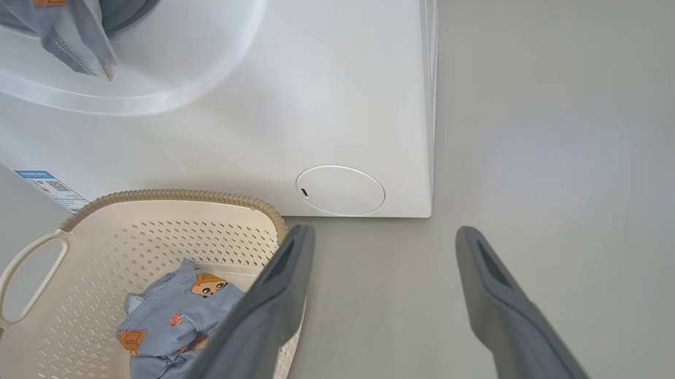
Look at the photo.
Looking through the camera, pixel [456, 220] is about 0.45 m away.
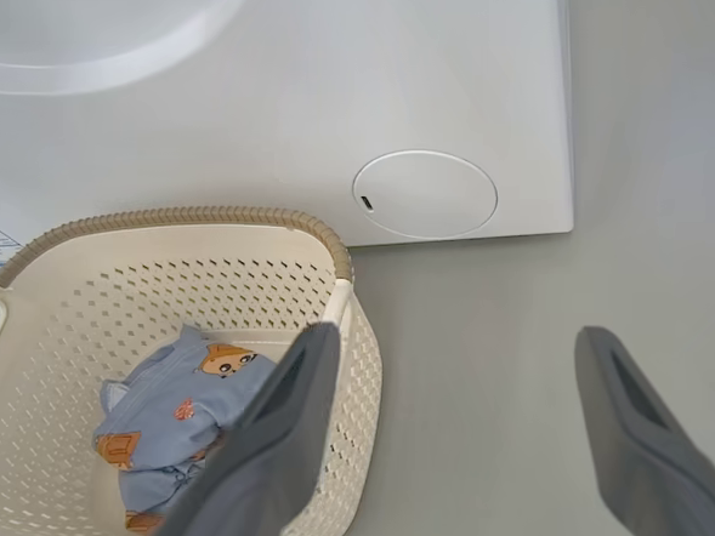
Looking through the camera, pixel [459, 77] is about 0.33 m away.
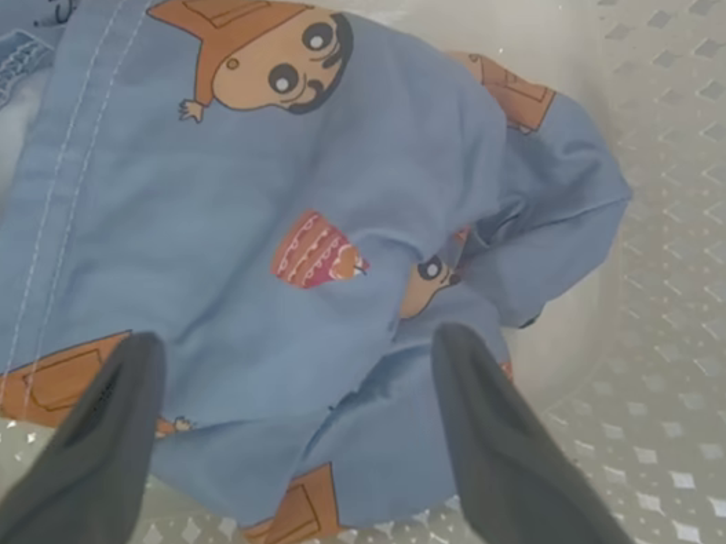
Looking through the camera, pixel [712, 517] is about 0.18 m away.
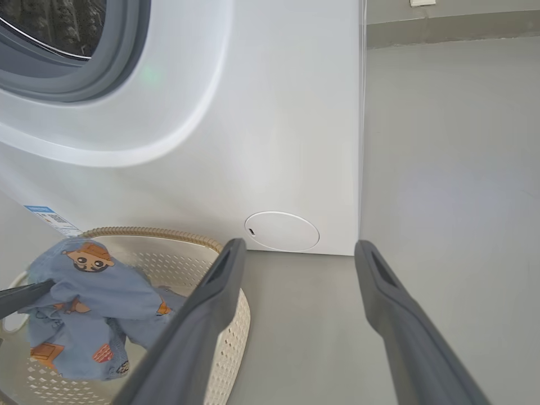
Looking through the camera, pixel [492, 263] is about 0.36 m away.
